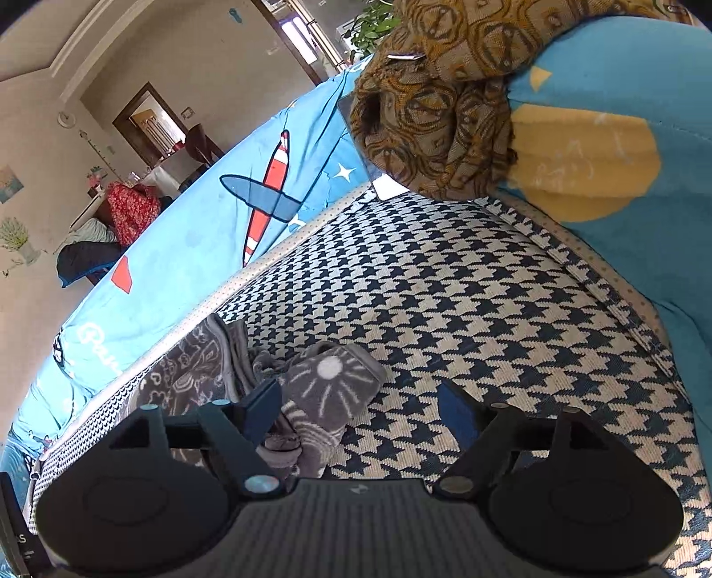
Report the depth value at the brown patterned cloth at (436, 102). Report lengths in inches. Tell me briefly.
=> Estimated at 7.4 inches.
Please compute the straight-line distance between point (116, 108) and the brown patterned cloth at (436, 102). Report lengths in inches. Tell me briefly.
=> Roughly 201.2 inches.
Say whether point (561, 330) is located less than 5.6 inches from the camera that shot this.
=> No
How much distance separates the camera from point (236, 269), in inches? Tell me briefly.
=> I'd estimate 19.5 inches.
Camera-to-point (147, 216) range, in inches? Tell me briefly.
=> About 64.5 inches.
